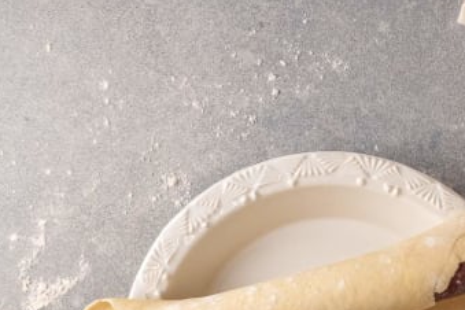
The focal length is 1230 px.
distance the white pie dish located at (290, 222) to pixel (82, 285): 16.0 cm
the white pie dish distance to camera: 82.5 cm
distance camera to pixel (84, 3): 87.0 cm
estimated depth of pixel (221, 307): 75.9 cm
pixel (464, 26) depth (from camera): 86.4 cm
